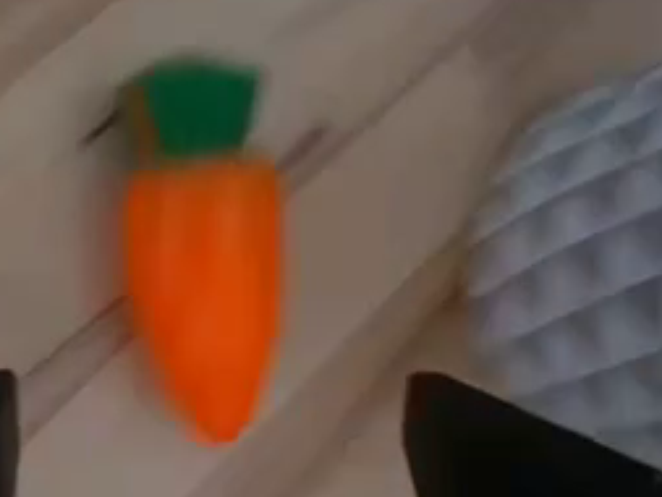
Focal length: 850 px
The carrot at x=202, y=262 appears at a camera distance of 7.3 inches.
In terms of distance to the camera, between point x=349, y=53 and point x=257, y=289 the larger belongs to point x=349, y=53.
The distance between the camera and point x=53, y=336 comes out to 7.9 inches.
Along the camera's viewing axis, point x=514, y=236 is 9.9 inches out.
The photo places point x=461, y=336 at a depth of 10.6 inches.
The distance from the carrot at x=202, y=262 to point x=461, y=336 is 4.3 inches.
